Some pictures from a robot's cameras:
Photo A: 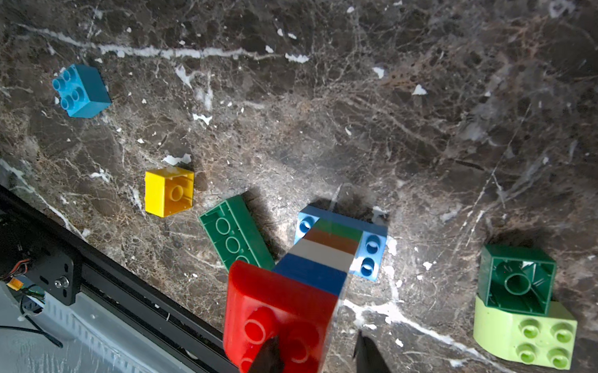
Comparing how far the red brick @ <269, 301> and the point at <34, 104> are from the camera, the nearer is the red brick @ <269, 301>.
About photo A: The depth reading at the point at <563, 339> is 14.0 centimetres.
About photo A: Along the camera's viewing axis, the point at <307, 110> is 19.3 centimetres out.
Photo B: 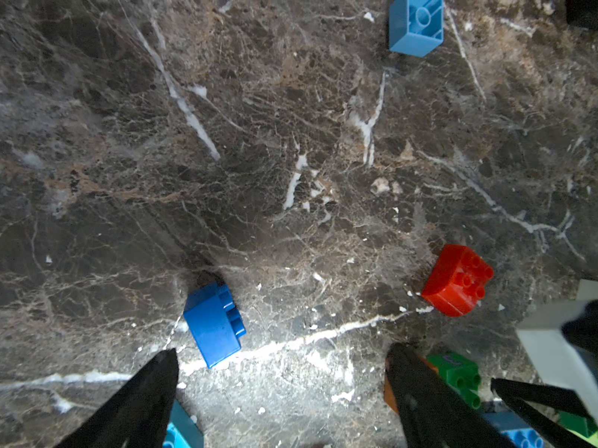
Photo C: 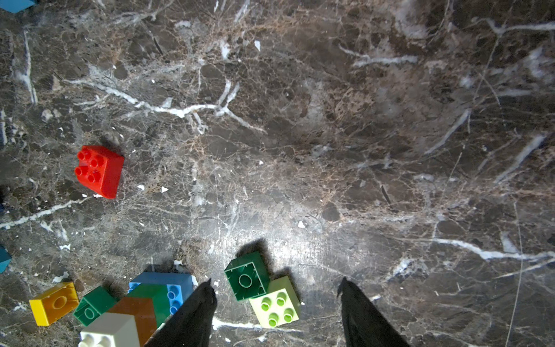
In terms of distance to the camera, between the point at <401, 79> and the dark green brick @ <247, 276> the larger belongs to the dark green brick @ <247, 276>.
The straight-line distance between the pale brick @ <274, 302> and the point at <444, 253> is 15.7 centimetres.
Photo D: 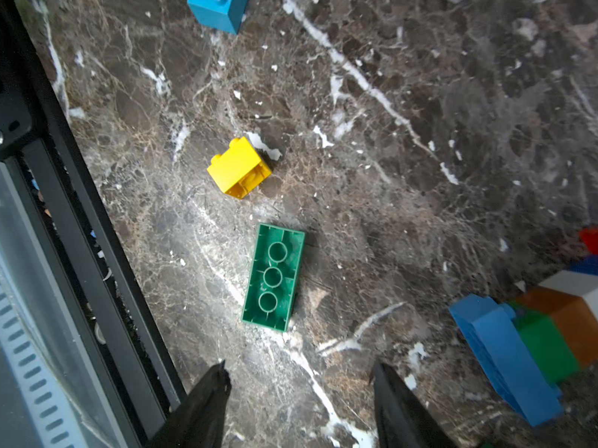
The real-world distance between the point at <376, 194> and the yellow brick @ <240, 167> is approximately 9.7 centimetres.
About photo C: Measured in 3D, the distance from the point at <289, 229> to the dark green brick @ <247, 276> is 5.6 centimetres.
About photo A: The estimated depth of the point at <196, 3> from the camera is 20.9 centimetres.
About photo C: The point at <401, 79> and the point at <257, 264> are 19.4 centimetres apart.
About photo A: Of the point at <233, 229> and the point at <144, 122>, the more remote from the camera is the point at <144, 122>.
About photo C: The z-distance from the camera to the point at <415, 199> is 16.8 centimetres.
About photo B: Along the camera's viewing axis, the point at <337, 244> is 18.9 centimetres out.
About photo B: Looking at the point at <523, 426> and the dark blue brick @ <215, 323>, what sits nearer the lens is the dark blue brick @ <215, 323>.
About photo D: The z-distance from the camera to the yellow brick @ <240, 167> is 16.0 centimetres.
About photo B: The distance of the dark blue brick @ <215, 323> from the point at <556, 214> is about 33.5 centimetres.
